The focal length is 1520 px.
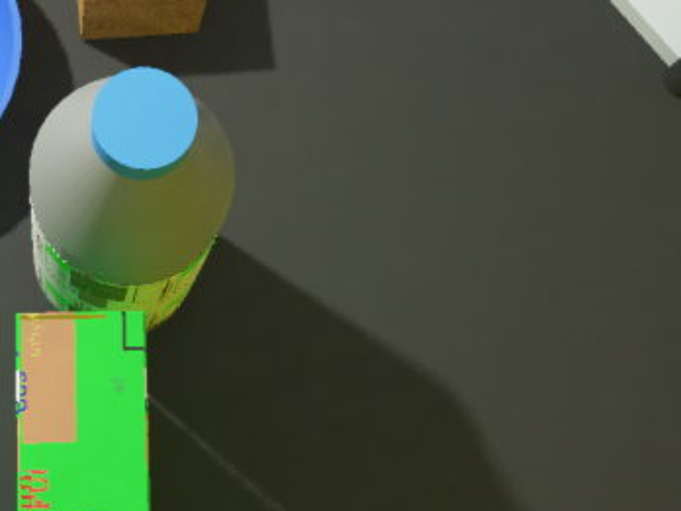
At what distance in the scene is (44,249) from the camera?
0.522m

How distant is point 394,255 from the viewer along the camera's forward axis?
0.654 meters

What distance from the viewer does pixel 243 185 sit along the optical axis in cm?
64.7

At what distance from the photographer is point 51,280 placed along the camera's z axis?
560 millimetres
